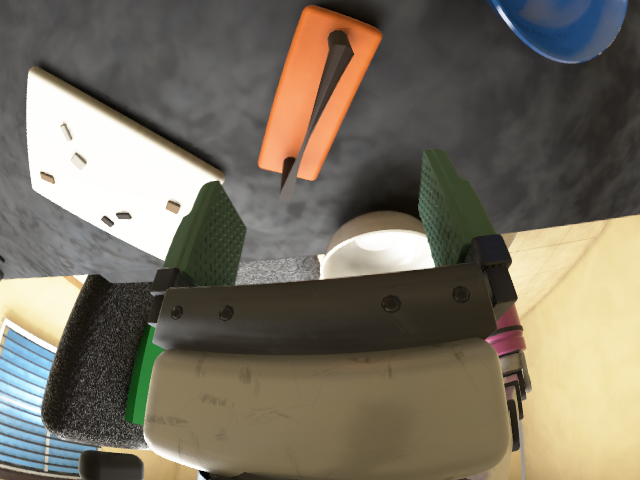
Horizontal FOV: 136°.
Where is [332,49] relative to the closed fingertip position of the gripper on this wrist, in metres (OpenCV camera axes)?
(0.004, -0.063, -0.028)

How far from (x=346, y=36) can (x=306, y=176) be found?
11.5 centimetres

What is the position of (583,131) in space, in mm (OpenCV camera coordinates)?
(268, -110, 165)

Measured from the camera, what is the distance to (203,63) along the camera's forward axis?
151 millimetres

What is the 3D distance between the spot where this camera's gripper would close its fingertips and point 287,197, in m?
0.056

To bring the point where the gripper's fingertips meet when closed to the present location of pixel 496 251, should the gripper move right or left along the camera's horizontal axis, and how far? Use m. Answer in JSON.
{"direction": "right", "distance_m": 0.051}

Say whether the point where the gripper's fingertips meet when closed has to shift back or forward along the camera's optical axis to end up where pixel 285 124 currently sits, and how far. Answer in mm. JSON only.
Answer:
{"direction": "forward", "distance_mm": 46}

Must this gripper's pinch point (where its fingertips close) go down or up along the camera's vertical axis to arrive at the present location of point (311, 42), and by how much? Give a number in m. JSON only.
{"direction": "up", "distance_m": 0.093}

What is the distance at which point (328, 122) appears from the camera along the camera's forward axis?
0.174m

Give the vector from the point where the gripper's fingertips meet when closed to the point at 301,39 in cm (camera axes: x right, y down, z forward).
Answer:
(-1.2, -9.4, -0.2)

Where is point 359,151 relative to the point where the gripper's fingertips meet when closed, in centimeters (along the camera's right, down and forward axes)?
(3.1, -5.1, 8.7)

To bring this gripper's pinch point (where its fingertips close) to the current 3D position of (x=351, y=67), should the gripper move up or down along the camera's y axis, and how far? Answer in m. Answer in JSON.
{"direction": "up", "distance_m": 0.083}

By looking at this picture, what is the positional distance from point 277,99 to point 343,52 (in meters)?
0.072

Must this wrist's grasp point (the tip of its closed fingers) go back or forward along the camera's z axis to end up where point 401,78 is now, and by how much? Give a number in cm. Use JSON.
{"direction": "forward", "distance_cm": 3.3}

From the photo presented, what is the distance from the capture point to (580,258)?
1.687 m

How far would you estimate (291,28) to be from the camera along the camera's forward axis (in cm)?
13.6

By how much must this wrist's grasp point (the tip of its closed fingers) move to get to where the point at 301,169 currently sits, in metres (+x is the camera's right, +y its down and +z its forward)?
(-0.016, -0.032, 0.078)

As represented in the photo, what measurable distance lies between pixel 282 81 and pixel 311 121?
47 mm

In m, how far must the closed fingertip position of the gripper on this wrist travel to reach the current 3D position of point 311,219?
0.155

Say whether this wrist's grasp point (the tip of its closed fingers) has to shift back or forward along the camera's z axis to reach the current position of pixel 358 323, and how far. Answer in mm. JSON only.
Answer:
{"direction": "back", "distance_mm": 69}
